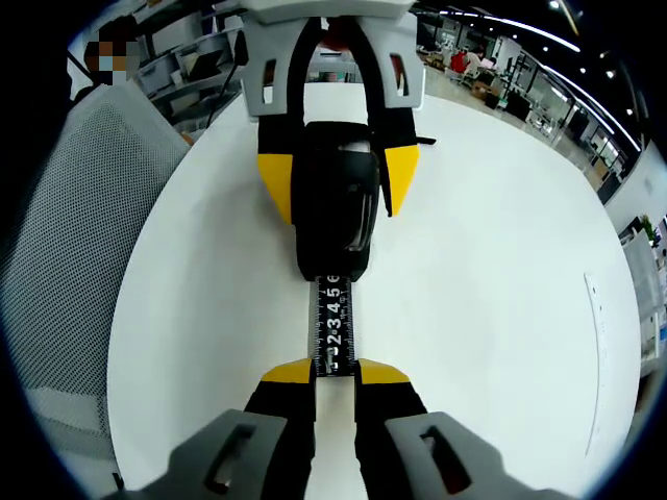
> How far off is the narrow numbered metal blade near (334, 324) from whoever took this picture?
12.7 cm
> depth check: the spot at (497, 349) beyond the spot at (400, 104)?
yes
> Depth reading at the spot at (151, 230)?
16.7 cm
> what is distance of the spot at (262, 245) to the camera
16.3 cm
> Depth to the spot at (206, 90), please.
111.4 cm
> What is the distance between the spot at (390, 105) and the narrow numbered metal blade near (334, 324), measured point to point?
12.8 cm
> Tell me the distance from the viewpoint to the spot at (390, 105).
9.4 cm
